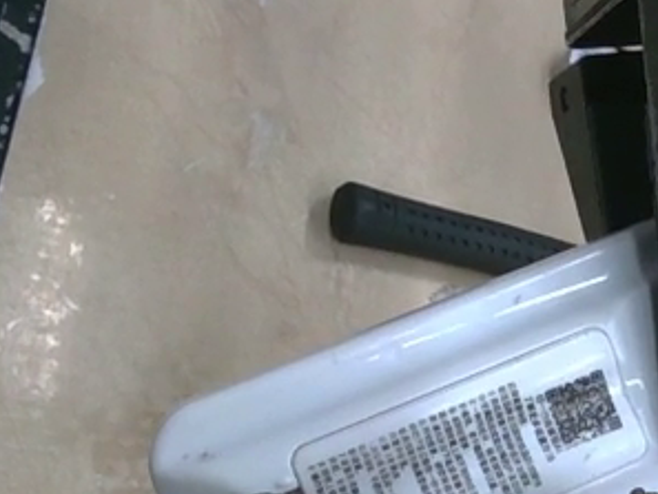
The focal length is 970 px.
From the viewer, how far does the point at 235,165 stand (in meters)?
0.308

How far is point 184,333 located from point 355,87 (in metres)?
0.108

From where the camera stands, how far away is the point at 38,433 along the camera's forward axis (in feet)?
0.848

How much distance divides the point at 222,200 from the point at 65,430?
8.3 cm

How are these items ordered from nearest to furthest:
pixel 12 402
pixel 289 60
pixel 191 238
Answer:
pixel 12 402
pixel 191 238
pixel 289 60

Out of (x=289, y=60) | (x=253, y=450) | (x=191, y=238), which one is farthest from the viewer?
(x=289, y=60)

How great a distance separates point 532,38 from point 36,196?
20.2cm

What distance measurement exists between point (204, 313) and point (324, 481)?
0.142 metres

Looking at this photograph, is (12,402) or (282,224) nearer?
(12,402)

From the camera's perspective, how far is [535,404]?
0.154 metres

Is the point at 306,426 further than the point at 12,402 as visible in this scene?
No

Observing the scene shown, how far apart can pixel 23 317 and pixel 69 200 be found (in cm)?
3.6

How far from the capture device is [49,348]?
0.266 metres

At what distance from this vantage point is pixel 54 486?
255 millimetres

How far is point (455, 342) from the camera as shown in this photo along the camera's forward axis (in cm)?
15.6

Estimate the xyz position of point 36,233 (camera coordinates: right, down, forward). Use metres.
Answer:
(-0.078, -0.003, 0.275)

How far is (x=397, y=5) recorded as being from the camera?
35.6cm

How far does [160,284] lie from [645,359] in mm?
164

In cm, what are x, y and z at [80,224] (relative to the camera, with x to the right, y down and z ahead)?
(-6.7, -0.5, 28.1)

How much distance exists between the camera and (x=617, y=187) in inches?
7.18

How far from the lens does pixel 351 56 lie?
340 millimetres

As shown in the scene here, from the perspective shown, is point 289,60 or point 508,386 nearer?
point 508,386

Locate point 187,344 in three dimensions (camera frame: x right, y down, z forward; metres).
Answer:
(-0.040, 0.028, 0.283)
